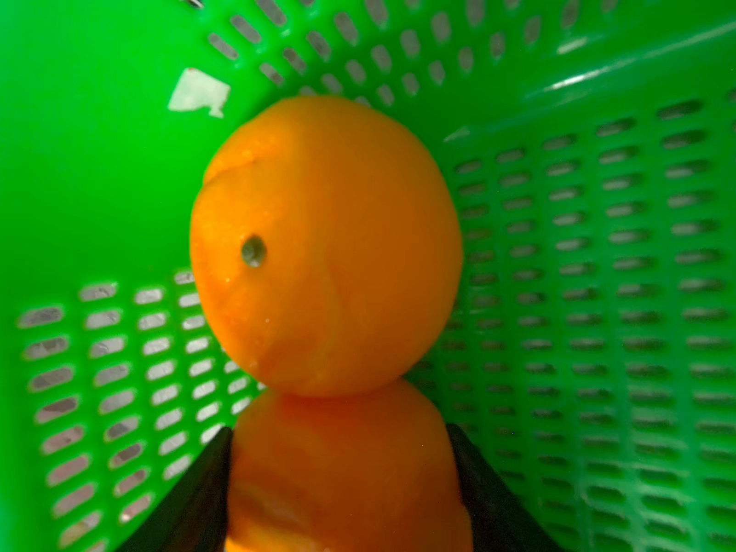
measured distance the green basket at pixel [628, 239] to the orange at pixel [346, 482] (inches) ... 4
measured distance the surface at [256, 219] to the surface at [443, 486] (inches) ... 3
lens-to-surface at [443, 486] distance (inches) ... 3
farther item, the green basket at pixel [628, 239] vs the surface at [256, 219] ... green basket at pixel [628, 239]
more distant of the surface at [292, 238] / the surface at [379, 71] ... surface at [379, 71]
farther target (the orange at pixel [346, 482], the surface at [144, 294]) ... surface at [144, 294]
